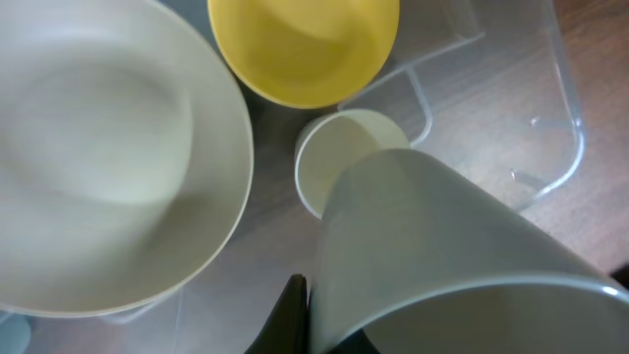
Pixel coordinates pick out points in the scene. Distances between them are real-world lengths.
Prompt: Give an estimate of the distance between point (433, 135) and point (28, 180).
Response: 33.0 cm

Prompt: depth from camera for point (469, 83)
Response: 30.3 cm

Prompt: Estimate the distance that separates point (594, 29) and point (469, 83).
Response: 14.2 cm

